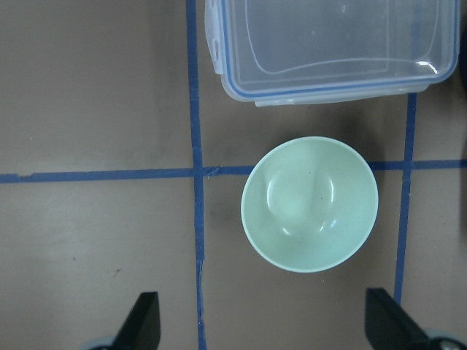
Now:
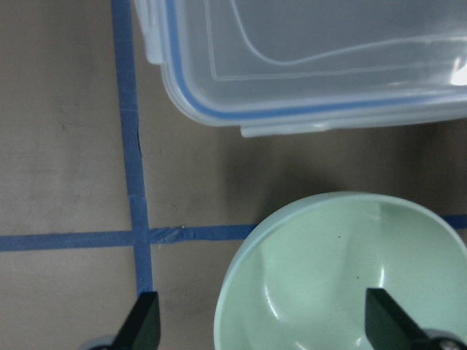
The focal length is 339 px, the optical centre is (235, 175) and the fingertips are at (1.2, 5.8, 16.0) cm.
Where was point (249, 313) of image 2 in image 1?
[258, 212]
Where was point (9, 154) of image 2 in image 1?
[131, 124]
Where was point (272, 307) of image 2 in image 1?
[271, 212]
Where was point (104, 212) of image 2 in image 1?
[178, 157]
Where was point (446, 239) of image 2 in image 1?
[362, 167]
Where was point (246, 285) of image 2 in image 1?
[257, 196]
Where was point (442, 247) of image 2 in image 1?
[362, 174]
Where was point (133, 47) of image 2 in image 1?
[197, 66]
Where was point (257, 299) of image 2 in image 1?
[263, 207]
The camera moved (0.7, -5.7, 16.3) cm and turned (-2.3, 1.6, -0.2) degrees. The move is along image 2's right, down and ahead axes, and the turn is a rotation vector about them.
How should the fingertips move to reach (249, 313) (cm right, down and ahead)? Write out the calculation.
Same point in image 1: (258, 212)
Lens distortion: small
Corrected for the turn = (258, 212) rotated by (2.3, -1.6, 0.2) degrees = (248, 198)
Parallax in y = 198 − 313 = -115 px
Pixels from centre = 198 − 175 = 23 px
Depth = (focal length × move down − pixels from centre × move ahead) ÷ parallax = (339 × (-5.7) − 23 × 16.3) ÷ (-115) = (-1932.3 − 374.9) ÷ (-115) = -2307.2 ÷ (-115) = 20.1 cm
Right of the camera = (x − centre x) × depth ÷ focal length = (249 − 235) × 20.1 ÷ 339 = 0.8 cm
Down from the camera = (y − centre y) × depth ÷ focal length = (313 − 175) × 20.1 ÷ 339 = 8.2 cm
Offset = (right, down, depth) − fingertips = (0.8, 8.2, 20.1) − (1.2, 5.8, 16.0) = (-0.4, 2.4, 4.1) cm
Between the fingers? no
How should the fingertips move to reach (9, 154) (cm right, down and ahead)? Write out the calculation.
Same point in image 1: (131, 124)
Lens distortion: small
Corrected for the turn = (131, 124) rotated by (2.3, -1.6, 0.2) degrees = (120, 109)
Parallax in x = 120 − 9 = 111 px
Pixels from centre = 120 − 235 = -115 px
Depth = (focal length × move right − pixels from centre × move ahead) ÷ parallax = (339 × 0.7 − (-115) × 16.3) ÷ 111 = (237.3 − (-1874.5)) ÷ 111 = 2111.8 ÷ 111 = 19.0 cm
Right of the camera = (x − centre x) × depth ÷ focal length = (9 − 235) × 19.0 ÷ 339 = -12.7 cm
Down from the camera = (y − centre y) × depth ÷ focal length = (154 − 175) × 19.0 ÷ 339 = -1.2 cm
Offset = (right, down, depth) − fingertips = (-12.7, -1.2, 19.0) − (1.2, 5.8, 16.0) = (-13.9, -7.0, 3.0) cm
Between the fingers? no
